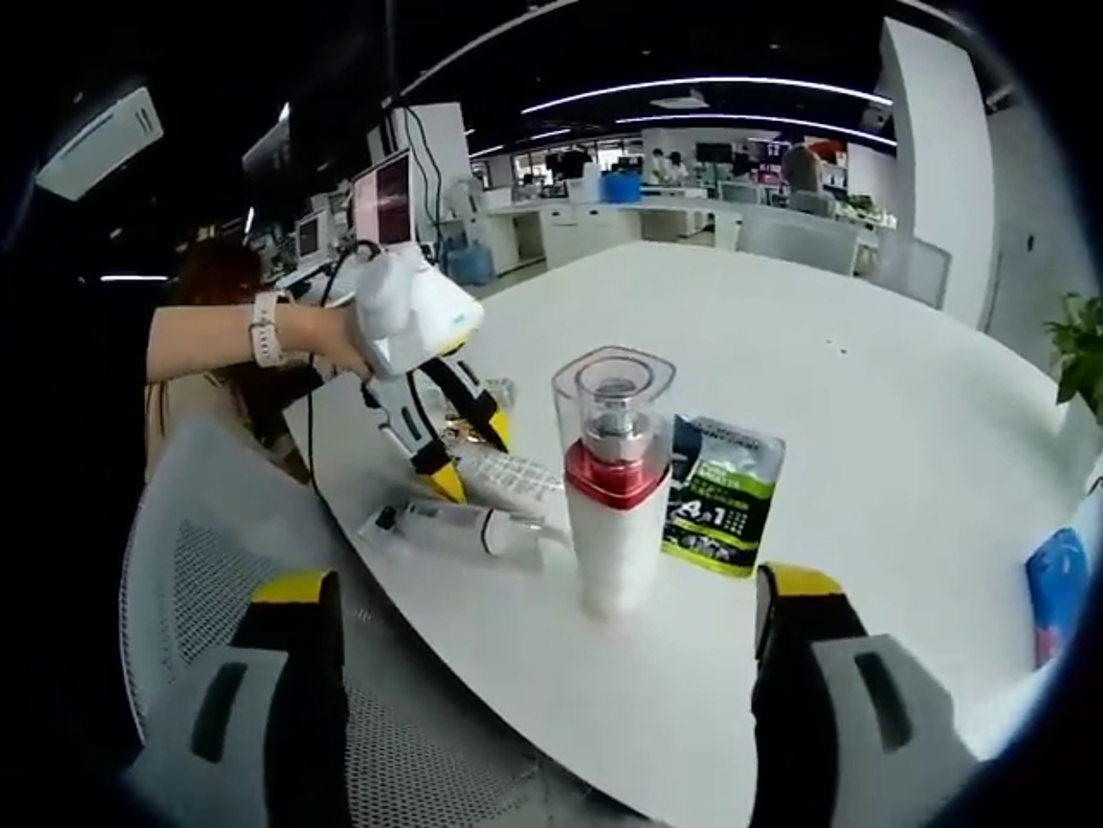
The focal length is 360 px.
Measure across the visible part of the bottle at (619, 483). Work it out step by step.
Physical span ≈ 4.4 cm
Edges: (566, 481), (670, 485)
Apparent span = √((670 - 566)² + (485 - 481)²) = 104 px
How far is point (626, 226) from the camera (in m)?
2.519
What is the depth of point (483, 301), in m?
0.766
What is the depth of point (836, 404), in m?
0.324
